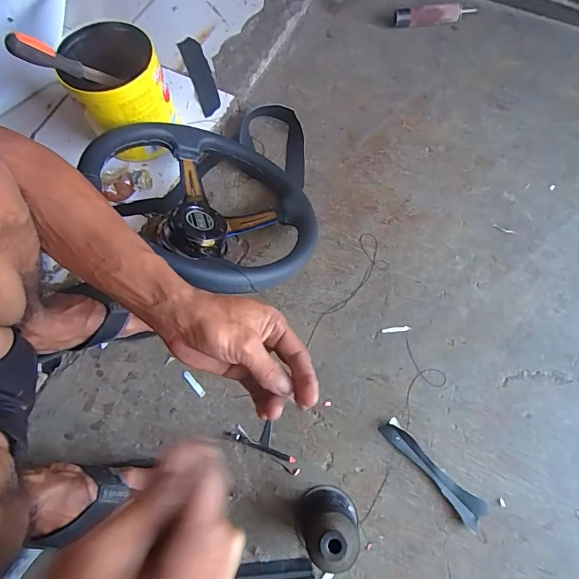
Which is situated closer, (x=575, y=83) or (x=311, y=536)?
(x=311, y=536)

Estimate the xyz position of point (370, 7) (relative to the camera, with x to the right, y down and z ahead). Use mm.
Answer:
(169, -589, 843)

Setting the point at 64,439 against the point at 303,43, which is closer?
the point at 64,439

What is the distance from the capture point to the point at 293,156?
72.6 centimetres

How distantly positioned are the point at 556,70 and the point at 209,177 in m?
0.706

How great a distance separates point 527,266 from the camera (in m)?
0.650

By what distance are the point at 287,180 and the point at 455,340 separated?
1.219ft

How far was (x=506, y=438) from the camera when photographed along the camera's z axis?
0.559 m

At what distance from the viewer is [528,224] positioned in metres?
0.675

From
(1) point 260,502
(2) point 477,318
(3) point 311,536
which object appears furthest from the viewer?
(2) point 477,318

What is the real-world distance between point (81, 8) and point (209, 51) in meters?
0.364

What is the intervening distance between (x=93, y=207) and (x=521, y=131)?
2.405 ft

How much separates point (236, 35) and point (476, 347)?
73.7 cm

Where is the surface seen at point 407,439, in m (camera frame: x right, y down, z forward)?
(0.162, 0.206, 0.554)

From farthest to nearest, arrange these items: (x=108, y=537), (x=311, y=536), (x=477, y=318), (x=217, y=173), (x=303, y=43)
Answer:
(x=303, y=43)
(x=217, y=173)
(x=477, y=318)
(x=311, y=536)
(x=108, y=537)

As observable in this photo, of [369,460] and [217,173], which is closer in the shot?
[369,460]

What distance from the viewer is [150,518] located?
0.200m

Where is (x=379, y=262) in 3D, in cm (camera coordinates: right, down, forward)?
(14.6, -4.5, 65.6)

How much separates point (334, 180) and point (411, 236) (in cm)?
16.9

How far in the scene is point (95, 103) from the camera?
1.939 ft

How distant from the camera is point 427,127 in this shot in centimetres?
74.7

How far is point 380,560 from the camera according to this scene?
515 mm

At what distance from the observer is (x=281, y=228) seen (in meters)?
0.680
